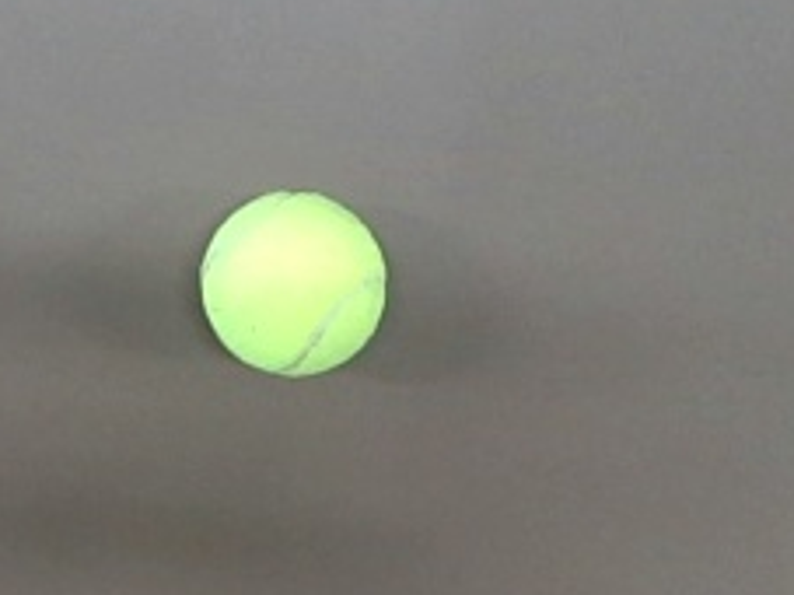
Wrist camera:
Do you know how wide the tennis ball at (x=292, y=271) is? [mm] 63 millimeters wide.
